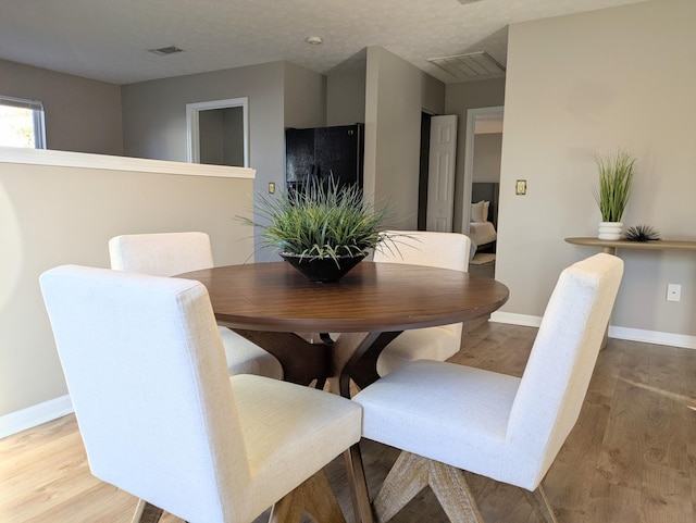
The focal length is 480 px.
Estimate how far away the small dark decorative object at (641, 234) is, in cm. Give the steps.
Endpoints: (623, 234), (659, 234)
Physical span ≈ 24.1 cm
Span in pixels = 659 - 623 = 36 px
Distance = focal length * physical span / span in pixels = 480 * 24.1 / 36 = 321.3 cm
